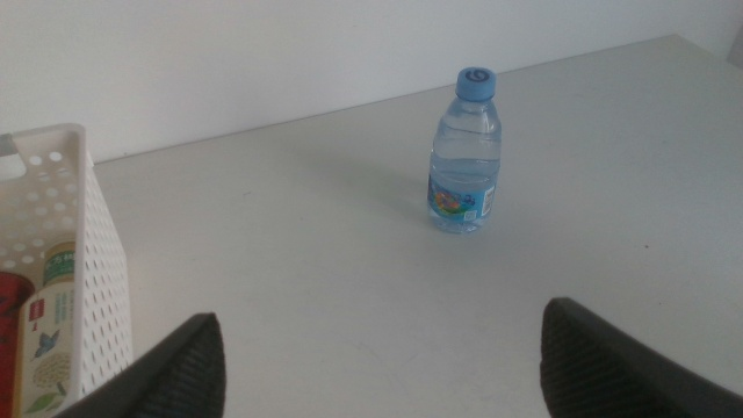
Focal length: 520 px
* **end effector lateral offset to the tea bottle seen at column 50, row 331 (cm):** 23.2 to the left
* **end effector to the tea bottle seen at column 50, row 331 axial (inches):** 8.6
